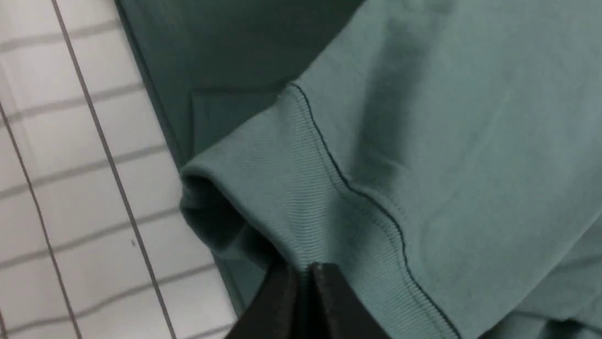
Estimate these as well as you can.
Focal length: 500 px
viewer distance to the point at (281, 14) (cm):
28.9
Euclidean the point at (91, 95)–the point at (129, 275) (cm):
10.5
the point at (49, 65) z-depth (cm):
27.5
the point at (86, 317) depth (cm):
27.1
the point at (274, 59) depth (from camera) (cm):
29.0
